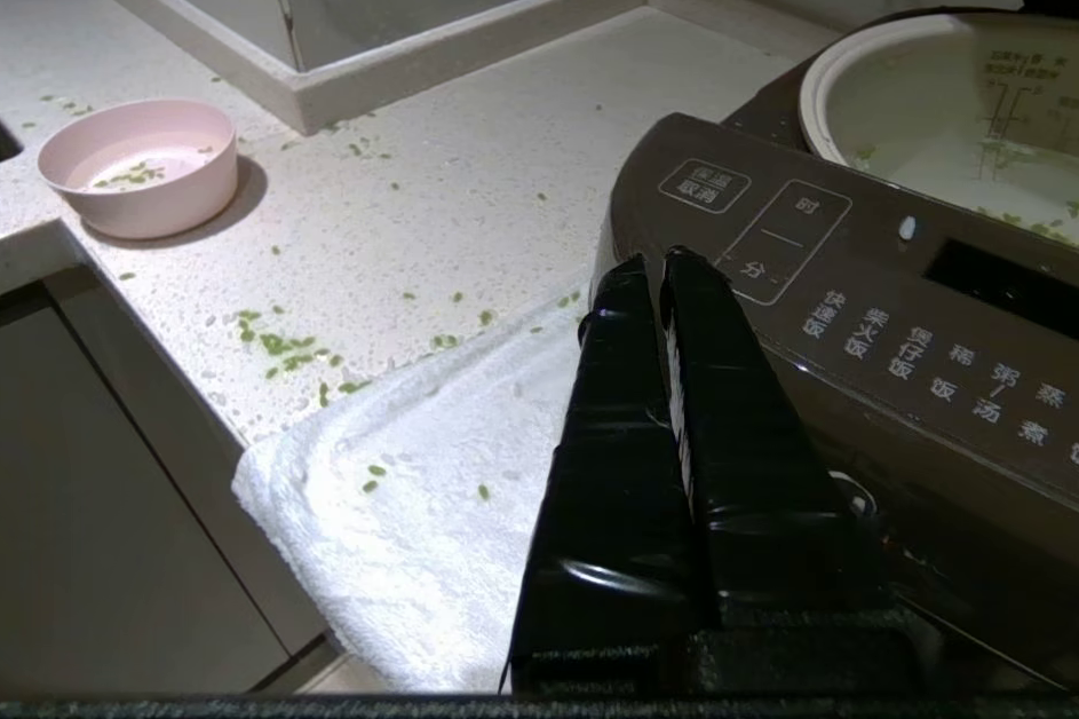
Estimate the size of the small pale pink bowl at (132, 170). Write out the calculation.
Actual size ~ 12.3 cm
Endpoints: (43, 177), (236, 162)
Size in the image = sqrt((236 - 43)**2 + (177 - 162)**2) = 194 px
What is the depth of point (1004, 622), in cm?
16.0
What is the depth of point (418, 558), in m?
0.333
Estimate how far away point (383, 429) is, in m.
0.384
